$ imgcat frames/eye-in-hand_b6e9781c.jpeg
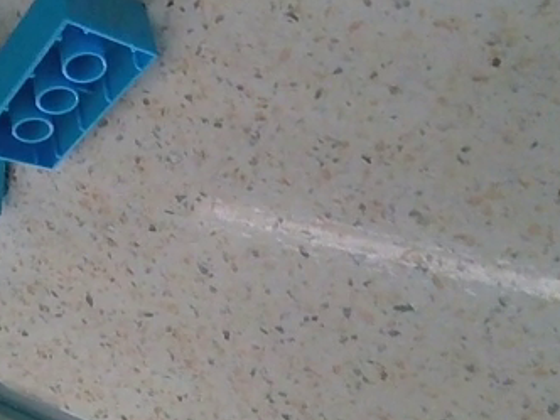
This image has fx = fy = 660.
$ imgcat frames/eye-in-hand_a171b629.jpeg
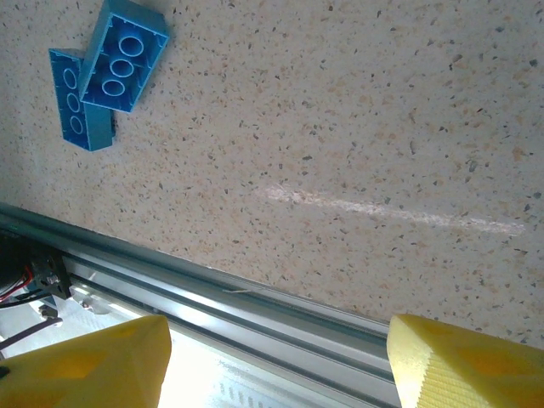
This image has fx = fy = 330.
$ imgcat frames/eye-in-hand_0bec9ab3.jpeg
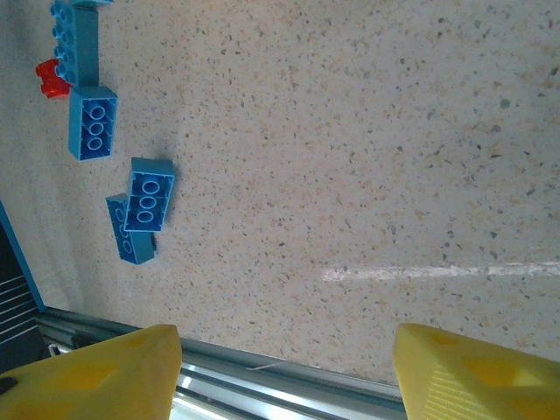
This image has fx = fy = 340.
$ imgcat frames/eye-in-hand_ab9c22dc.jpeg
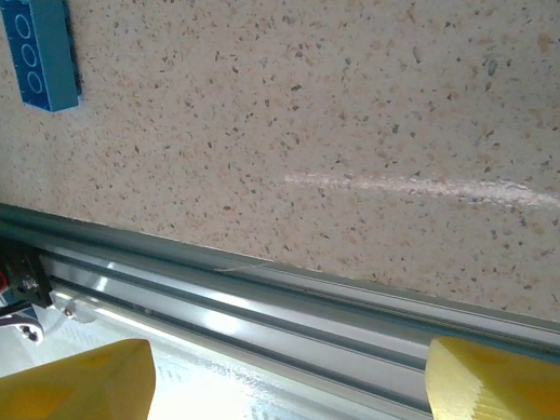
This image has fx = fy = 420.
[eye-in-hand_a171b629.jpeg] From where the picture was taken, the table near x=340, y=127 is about 16.9 cm away.
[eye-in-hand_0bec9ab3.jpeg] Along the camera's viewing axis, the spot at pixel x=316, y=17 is 17.5 cm out.
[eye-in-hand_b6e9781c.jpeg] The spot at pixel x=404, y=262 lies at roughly 19.2 cm from the camera.
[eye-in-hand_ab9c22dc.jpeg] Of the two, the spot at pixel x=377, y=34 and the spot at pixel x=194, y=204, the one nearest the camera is the spot at pixel x=377, y=34.
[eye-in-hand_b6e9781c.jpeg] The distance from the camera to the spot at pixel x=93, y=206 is 23.7 cm.
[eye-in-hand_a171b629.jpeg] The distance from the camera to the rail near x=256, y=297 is 25.7 cm.
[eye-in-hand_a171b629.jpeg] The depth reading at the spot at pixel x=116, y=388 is 6.4 cm.
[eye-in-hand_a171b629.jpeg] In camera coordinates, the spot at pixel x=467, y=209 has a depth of 15.5 cm.
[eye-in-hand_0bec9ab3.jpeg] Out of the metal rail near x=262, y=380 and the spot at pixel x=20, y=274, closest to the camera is the metal rail near x=262, y=380.
